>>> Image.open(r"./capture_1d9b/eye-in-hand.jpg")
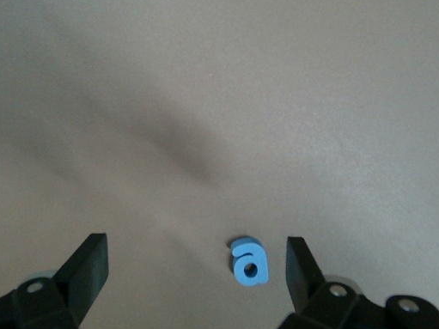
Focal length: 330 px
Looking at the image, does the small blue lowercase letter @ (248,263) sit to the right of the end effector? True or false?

True

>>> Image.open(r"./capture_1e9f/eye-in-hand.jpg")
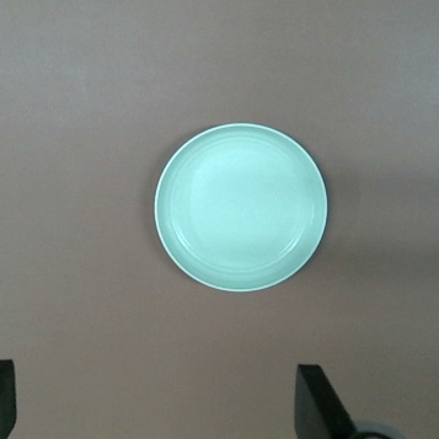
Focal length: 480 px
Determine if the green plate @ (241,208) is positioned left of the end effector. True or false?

False

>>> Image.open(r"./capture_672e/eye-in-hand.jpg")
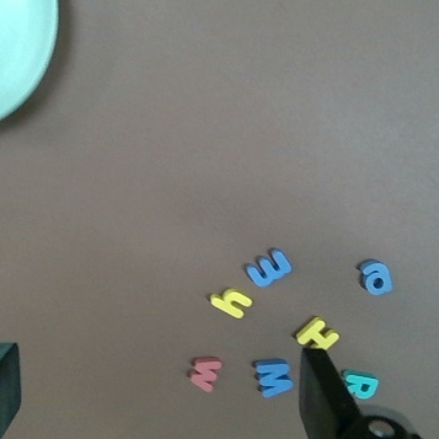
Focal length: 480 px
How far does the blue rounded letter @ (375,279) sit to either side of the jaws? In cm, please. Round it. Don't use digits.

Right by nineteen centimetres

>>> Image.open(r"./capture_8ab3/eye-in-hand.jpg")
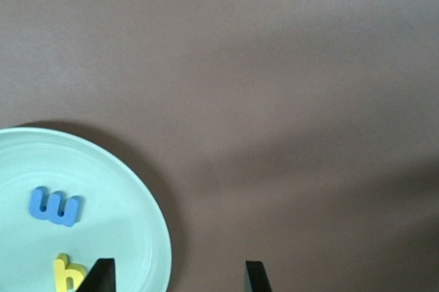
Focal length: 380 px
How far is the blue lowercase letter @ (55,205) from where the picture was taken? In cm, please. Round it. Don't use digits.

Twenty-nine centimetres

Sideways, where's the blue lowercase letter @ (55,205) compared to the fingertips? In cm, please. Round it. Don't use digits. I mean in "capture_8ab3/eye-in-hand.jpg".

Left by ten centimetres

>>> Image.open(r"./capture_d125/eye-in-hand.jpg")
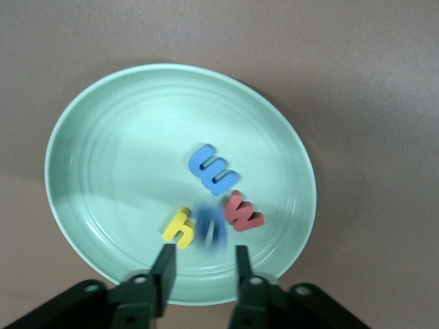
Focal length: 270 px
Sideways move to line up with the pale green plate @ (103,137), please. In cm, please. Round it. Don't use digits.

Left by eight centimetres

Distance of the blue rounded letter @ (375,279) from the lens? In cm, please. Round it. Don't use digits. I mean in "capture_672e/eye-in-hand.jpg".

Forty-six centimetres

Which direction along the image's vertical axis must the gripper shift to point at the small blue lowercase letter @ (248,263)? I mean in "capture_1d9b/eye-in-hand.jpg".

Down

